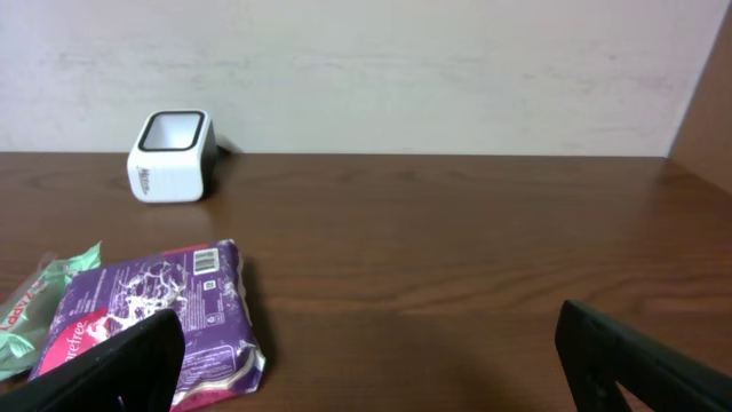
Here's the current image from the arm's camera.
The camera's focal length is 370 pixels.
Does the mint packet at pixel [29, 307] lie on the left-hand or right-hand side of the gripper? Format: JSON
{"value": "left"}

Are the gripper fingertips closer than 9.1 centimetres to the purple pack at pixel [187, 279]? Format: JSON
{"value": false}

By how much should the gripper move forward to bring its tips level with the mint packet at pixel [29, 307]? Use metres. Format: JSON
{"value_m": 0.13}

